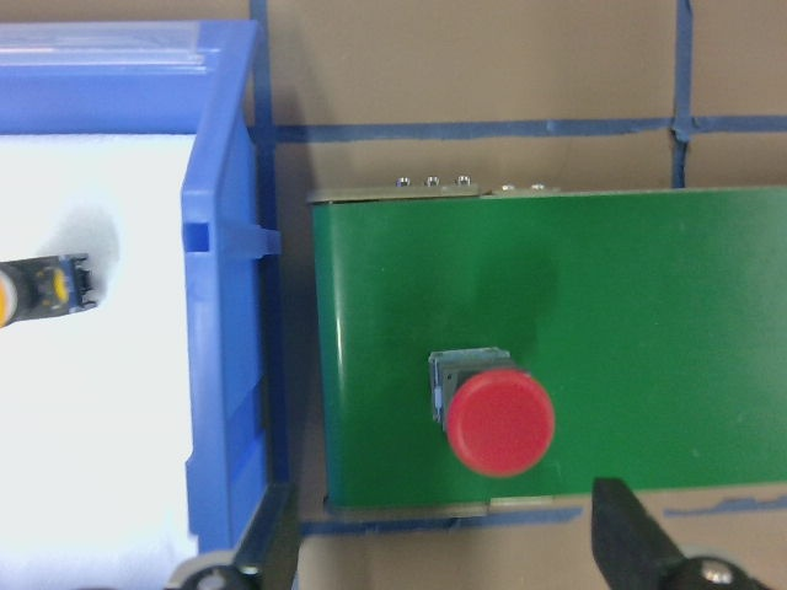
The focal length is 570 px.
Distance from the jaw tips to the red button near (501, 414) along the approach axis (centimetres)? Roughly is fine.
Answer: 5 cm
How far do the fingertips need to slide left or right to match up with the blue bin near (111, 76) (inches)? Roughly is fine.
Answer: 6 in to the left
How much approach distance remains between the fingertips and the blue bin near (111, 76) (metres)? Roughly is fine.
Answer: 0.11 m
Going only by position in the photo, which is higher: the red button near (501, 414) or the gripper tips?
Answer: the red button near (501, 414)
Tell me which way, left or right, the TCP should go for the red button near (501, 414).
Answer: right
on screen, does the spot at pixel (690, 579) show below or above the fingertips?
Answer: below
